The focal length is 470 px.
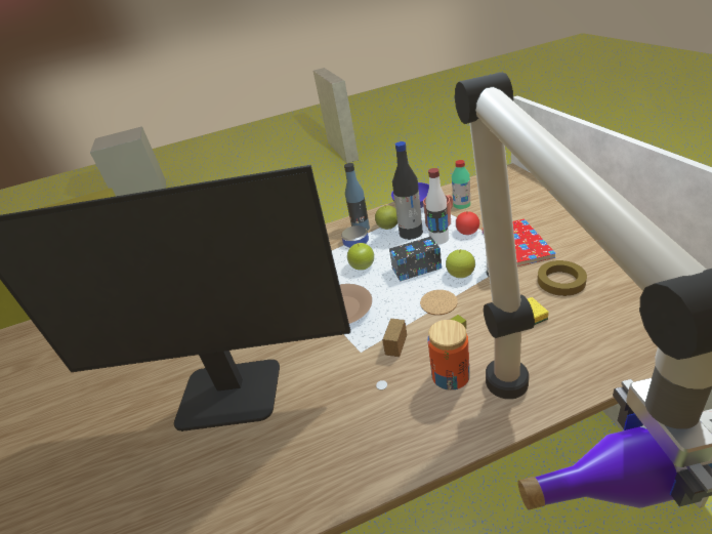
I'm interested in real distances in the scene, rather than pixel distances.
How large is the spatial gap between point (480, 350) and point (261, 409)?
50.0 centimetres

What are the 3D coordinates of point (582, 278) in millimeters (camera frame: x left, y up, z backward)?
(-562, -28, -1159)

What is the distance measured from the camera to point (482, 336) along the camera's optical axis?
1094 mm

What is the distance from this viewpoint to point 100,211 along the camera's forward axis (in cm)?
80.0

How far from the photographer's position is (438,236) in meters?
1.403

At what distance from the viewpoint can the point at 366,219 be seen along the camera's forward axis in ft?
5.016

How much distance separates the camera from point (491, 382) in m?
0.948

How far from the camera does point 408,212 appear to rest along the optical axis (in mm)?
1410

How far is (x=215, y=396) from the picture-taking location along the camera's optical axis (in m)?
1.076

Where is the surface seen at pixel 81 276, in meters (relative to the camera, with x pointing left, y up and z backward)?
(0.504, -0.016, -0.878)

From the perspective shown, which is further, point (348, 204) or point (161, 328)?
point (348, 204)

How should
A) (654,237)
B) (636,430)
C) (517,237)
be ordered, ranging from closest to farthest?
1. (654,237)
2. (636,430)
3. (517,237)

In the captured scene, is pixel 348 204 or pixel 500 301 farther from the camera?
pixel 348 204

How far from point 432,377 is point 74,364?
758 millimetres

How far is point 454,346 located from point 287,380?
404 millimetres

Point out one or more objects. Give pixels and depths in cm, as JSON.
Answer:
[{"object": "jar", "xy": [449, 355], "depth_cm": 92.1}, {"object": "can", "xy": [354, 236], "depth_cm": 147.1}, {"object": "coaster", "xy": [438, 301], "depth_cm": 120.9}]

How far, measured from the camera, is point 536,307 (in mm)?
1102

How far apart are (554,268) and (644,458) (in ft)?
2.579
